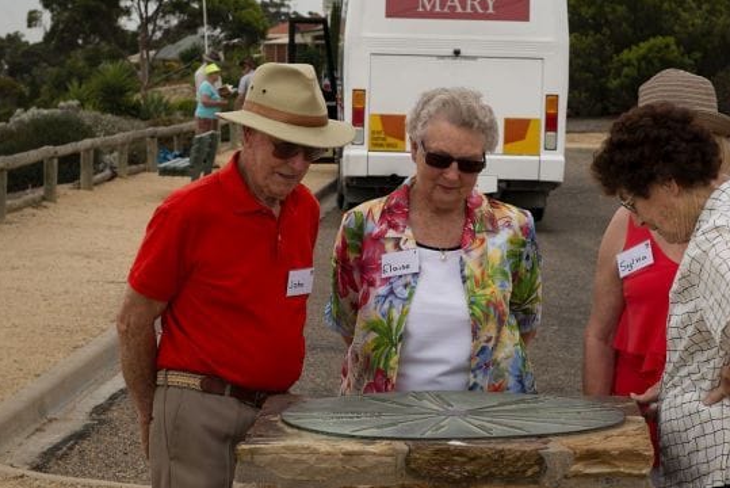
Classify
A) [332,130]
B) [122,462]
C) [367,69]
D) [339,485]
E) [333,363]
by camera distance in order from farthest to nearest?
1. [367,69]
2. [333,363]
3. [122,462]
4. [332,130]
5. [339,485]

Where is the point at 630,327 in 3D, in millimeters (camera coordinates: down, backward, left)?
(215, -4372, -683)

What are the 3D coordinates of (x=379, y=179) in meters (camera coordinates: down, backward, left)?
(-0.65, -17.36, -0.15)

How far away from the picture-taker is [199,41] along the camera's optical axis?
230ft

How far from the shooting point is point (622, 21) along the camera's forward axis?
42.2 meters

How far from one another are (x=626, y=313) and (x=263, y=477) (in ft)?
3.90

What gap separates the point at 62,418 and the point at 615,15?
34.7m

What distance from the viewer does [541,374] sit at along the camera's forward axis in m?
9.85

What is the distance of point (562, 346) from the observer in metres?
10.9

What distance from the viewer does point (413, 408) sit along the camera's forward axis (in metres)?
4.04

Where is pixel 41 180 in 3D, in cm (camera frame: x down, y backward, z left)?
(-87, -2375, 447)

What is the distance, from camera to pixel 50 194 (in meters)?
19.2

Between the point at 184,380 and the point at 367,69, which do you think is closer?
the point at 184,380

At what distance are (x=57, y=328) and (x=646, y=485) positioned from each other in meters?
7.87

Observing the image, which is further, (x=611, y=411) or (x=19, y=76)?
(x=19, y=76)

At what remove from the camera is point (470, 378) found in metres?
4.41

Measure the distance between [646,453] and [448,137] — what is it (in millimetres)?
1135

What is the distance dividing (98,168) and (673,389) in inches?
822

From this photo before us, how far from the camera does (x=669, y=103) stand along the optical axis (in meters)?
3.79

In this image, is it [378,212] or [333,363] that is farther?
[333,363]

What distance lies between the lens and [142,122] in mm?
30814

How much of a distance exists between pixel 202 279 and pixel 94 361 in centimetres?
601

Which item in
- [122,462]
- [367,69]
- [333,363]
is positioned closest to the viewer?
[122,462]
